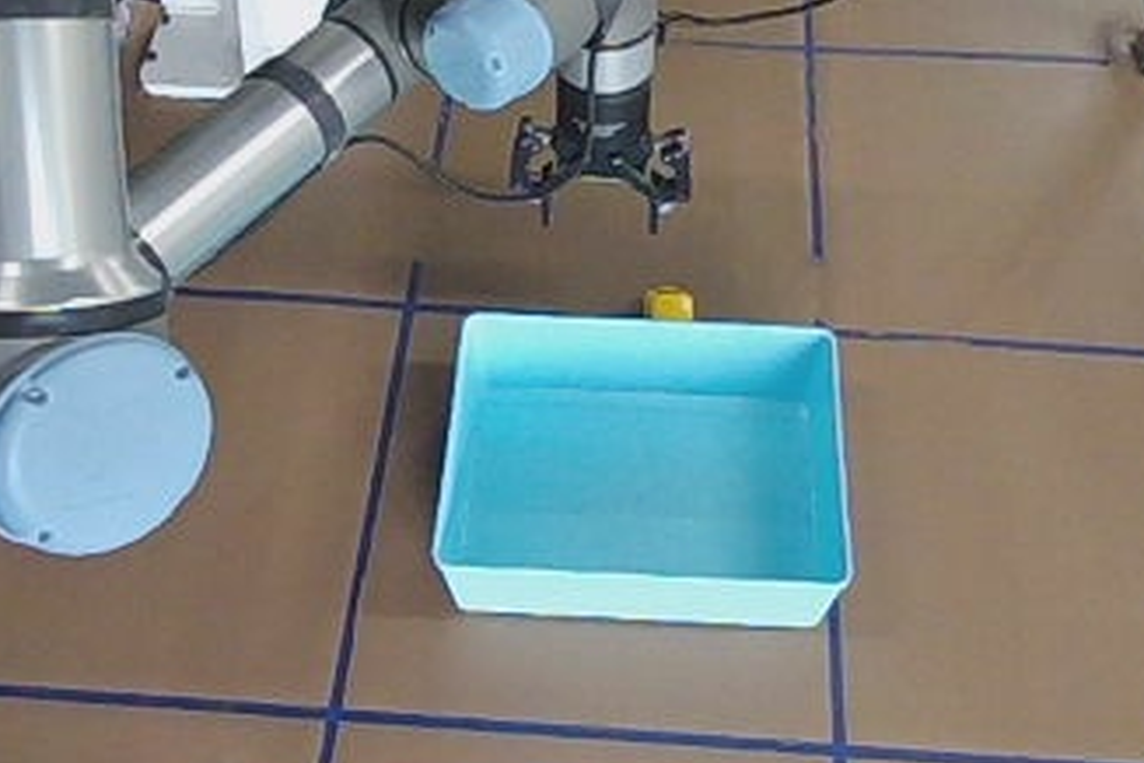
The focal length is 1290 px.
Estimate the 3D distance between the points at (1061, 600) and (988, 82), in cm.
62.5
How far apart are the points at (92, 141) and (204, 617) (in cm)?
55.2
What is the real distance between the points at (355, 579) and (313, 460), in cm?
12.5
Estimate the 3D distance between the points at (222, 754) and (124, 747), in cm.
7.8
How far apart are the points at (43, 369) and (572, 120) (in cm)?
49.8
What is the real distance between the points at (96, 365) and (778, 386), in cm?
70.3
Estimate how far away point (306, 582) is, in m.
1.088
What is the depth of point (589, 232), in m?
1.304
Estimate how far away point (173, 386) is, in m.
0.649
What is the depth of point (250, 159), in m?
0.843
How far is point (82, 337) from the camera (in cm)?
62.2
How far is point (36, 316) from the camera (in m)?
0.615
